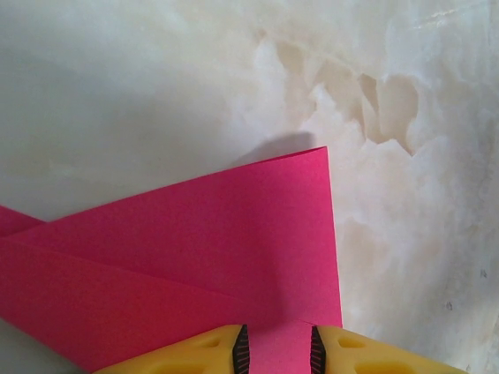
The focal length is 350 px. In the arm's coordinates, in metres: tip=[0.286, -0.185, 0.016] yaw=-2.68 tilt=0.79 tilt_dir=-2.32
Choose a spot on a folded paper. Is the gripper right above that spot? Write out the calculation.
Folded paper: pixel (220, 238)
Going straight down, the gripper lands at: (261, 330)
Gap right in the picture ≈ -0.013 m
Gap up in the picture ≈ 0.029 m
Picture right, in the arm's axes = (cos(yaw), sin(yaw)) = (cos(-2.68), sin(-2.68)) = (-0.895, -0.445)
Picture up, in the arm's axes = (-sin(yaw), cos(yaw)) = (0.445, -0.895)
Move = gap right × picture right + gap up × picture up = -0.013 × (-0.895, -0.445) + 0.029 × (0.445, -0.895) = (0.025, -0.020) m
Goal = tip + move = (0.286, -0.185) + (0.025, -0.020) = (0.311, -0.205) m
Distance to move = √(0.025² + (-0.020)²) = 0.032 m
Lined up (within 0.02 m)? 0.032 ≥ 0.02, so no
